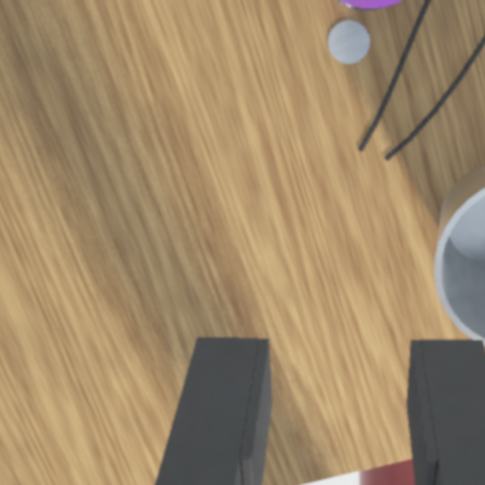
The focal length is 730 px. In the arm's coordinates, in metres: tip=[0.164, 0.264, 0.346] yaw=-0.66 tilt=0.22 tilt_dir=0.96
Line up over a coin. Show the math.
Coin: at (348, 41)
Where the gripper would land: (347, 156)
Error right in the picture: about 0.001 m
Error up in the picture: about 0.064 m
Picture right, in the arm's axes = (cos(yaw), sin(yaw)) = (cos(-0.66), sin(-0.66)) = (0.790, -0.613)
Picture up, in the arm's axes = (-sin(yaw), cos(yaw)) = (0.613, 0.790)
Move = error right * picture right + error up * picture up = 0.001 * (0.790, -0.613) + 0.064 * (0.613, 0.790) = (0.040, 0.050) m
Target = tip + move = (0.164, 0.264) + (0.040, 0.050) = (0.204, 0.314) m
Distance to move = sqrt(0.040^2 + 0.050^2) = 0.064 m
Lined up already (within 0.02 m)? 0.064 >= 0.02, so no
